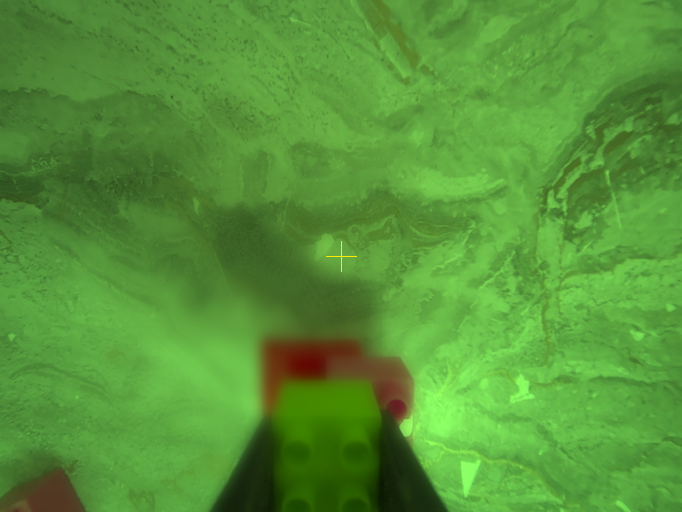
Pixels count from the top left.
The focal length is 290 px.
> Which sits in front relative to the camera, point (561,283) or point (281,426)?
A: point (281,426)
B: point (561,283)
A
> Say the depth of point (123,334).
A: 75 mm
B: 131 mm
B
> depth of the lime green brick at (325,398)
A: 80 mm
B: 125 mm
A
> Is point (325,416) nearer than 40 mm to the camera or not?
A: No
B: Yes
A
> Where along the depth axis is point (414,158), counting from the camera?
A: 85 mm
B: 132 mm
B
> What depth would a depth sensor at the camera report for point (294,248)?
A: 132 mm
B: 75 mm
A
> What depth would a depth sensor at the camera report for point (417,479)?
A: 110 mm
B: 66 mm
B
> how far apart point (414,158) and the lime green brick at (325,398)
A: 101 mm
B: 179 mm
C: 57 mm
A
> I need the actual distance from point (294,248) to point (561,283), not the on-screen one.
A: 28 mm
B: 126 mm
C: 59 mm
B
